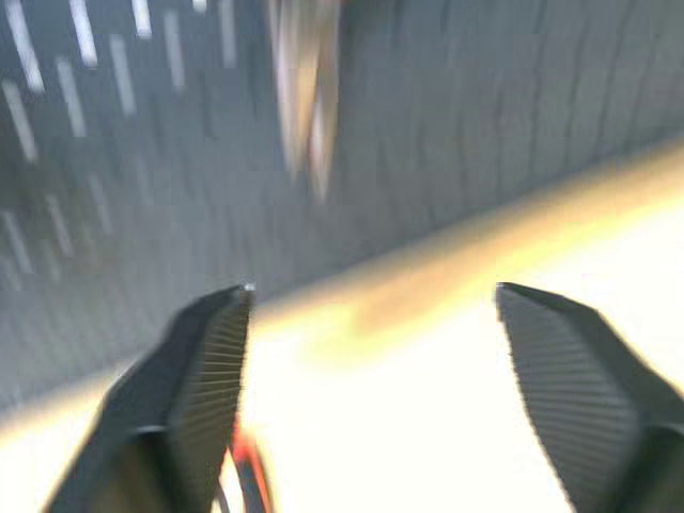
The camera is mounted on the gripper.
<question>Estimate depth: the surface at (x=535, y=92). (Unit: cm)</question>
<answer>26.1cm</answer>
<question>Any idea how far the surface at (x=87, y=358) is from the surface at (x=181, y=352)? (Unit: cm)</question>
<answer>31.1cm</answer>
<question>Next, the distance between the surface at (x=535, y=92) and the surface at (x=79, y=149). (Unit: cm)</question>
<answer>26.2cm</answer>
